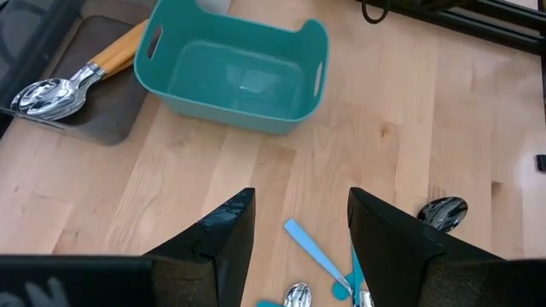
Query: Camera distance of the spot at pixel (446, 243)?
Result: 6.4 centimeters
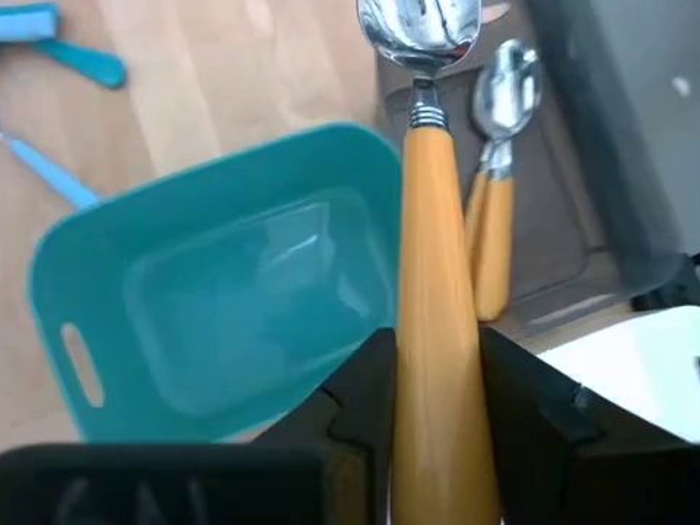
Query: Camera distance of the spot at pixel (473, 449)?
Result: 7.9 centimeters
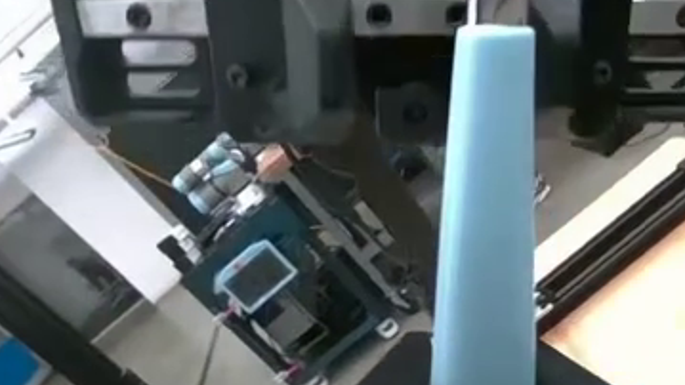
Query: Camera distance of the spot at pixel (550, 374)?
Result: 8.1 centimeters
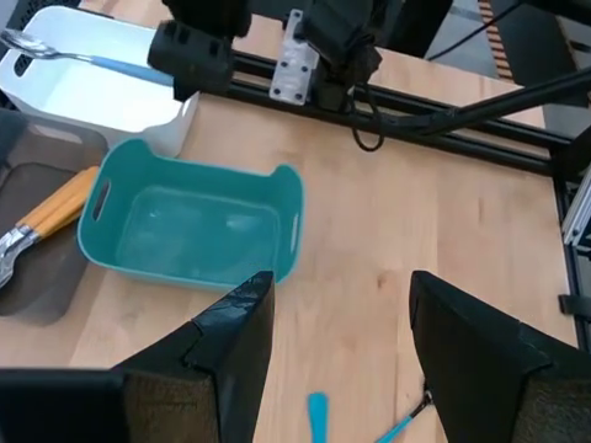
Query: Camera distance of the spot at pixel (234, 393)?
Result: 6.7 centimeters
